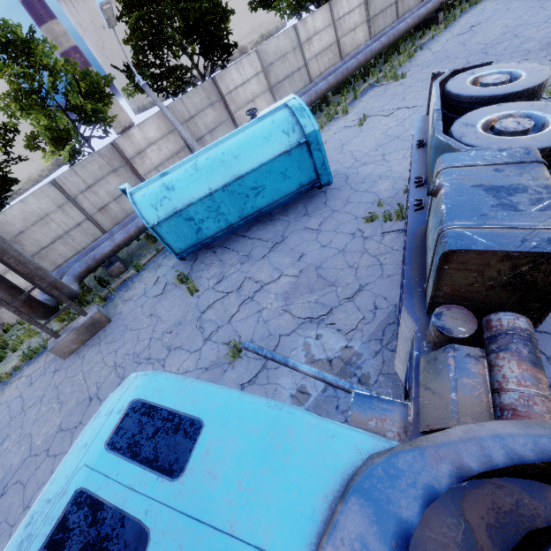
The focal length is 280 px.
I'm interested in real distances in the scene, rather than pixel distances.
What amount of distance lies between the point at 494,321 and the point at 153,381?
2603 millimetres

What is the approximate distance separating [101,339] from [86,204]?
6.92m

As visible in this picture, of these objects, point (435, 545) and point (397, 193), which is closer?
point (435, 545)

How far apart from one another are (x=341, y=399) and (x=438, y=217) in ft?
11.2

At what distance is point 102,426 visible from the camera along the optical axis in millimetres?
1918

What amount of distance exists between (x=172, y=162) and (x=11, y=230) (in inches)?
283

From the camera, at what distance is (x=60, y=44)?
5129cm

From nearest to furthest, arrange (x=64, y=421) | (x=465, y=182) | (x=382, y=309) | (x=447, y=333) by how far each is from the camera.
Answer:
(x=447, y=333), (x=465, y=182), (x=382, y=309), (x=64, y=421)

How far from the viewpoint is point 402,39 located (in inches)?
698

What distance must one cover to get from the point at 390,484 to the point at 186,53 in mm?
22836

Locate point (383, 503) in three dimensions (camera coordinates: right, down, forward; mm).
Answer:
(476, 1006, 1239)

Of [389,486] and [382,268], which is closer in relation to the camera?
[389,486]

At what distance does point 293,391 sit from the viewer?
5080 mm

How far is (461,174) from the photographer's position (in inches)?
99.6

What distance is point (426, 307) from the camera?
257 cm

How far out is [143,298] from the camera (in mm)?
9486

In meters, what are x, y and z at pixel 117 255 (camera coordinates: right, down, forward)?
(-7.06, -0.89, 12.61)

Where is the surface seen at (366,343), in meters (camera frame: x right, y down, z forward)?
(1.65, 1.25, 5.15)

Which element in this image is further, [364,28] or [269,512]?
[364,28]

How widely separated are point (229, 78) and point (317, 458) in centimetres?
1698

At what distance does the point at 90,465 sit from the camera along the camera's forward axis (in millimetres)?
1736

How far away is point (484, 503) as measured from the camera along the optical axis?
5.03ft

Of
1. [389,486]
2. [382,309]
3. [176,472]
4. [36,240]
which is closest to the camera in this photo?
[389,486]
